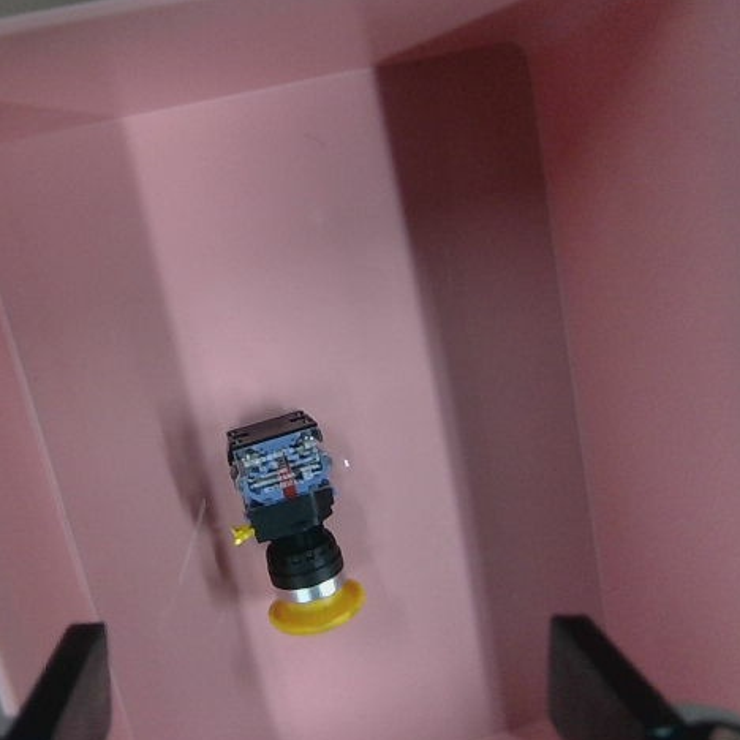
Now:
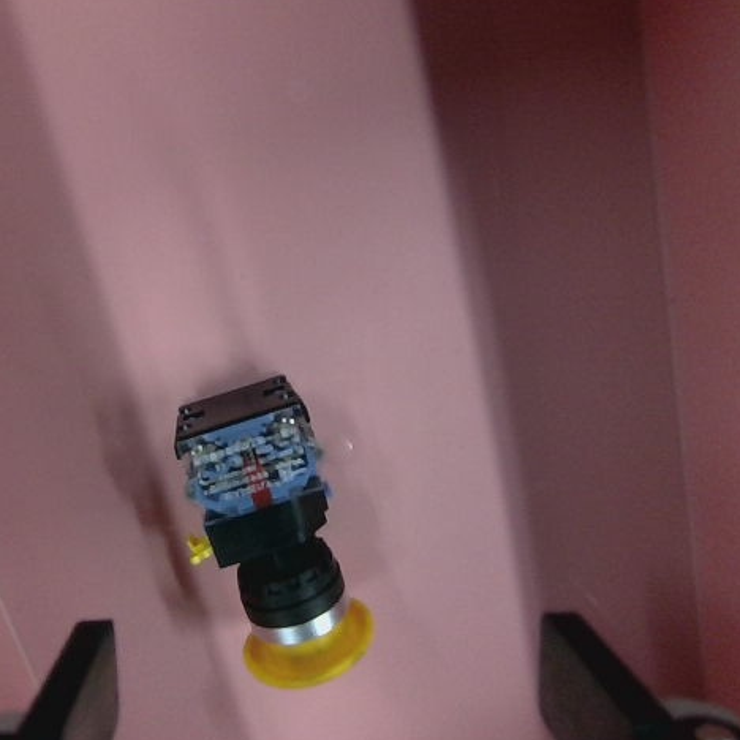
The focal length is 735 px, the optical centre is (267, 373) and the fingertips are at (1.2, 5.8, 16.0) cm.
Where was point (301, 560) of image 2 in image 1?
[315, 539]
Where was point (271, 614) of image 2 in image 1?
[291, 578]
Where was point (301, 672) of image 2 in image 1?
[311, 622]
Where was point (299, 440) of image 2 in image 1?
[317, 451]
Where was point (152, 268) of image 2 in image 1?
[214, 333]
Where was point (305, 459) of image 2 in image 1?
[321, 465]
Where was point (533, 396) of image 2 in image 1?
[478, 431]
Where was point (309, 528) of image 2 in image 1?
[321, 516]
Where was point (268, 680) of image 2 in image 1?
[285, 630]
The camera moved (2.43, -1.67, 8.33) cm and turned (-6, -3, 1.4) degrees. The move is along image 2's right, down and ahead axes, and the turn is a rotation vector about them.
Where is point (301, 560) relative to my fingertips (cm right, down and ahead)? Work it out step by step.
Match in image 1: (315, 539)
Lens distortion: small
With the camera's turn undone = (315, 539) rotated by (6, 3, -1.4) degrees = (356, 459)
Disparity in y = 459 - 560 = -101 px
Pixels from centre = 459 - 373 = 86 px
Depth = (focal length · move down - pixels from centre · move ahead) / disparity = (735 · (-1.67) - 86 · 8.33) / (-101) = (-1227.45 - 716.38) / (-101) = -1943.83 / (-101) = 19.2 cm
Right of the camera = (x - centre x) · depth / focal length = (301 - 267) · 19.2 / 735 = 0.9 cm
Down from the camera = (y - centre y) · depth / focal length = (560 - 373) · 19.2 / 735 = 4.9 cm
From the fingertips = (right, down, depth) - fingertips = (0.9, 4.9, 19.2) - (1.2, 5.8, 16.0) = (-0.3, -0.9, 3.2) cm
Between the fingers? no
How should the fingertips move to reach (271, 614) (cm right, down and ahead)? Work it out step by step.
Match in image 1: (291, 578)
Lens distortion: small
With the camera's turn undone = (291, 578) rotated by (6, 3, -1.4) degrees = (333, 497)
Disparity in y = 497 - 614 = -117 px
Pixels from centre = 497 - 373 = 124 px
Depth = (focal length · move down - pixels from centre · move ahead) / disparity = (735 · (-1.67) - 124 · 8.33) / (-117) = (-1227.45 - 1032.92) / (-117) = -2260.37 / (-117) = 19.3 cm
Right of the camera = (x - centre x) · depth / focal length = (271 - 267) · 19.3 / 735 = 0.1 cm
Down from the camera = (y - centre y) · depth / focal length = (614 - 373) · 19.3 / 735 = 6.3 cm
From the fingertips = (right, down, depth) - fingertips = (0.1, 6.3, 19.3) - (1.2, 5.8, 16.0) = (-1.1, 0.5, 3.3) cm
Between the fingers? no
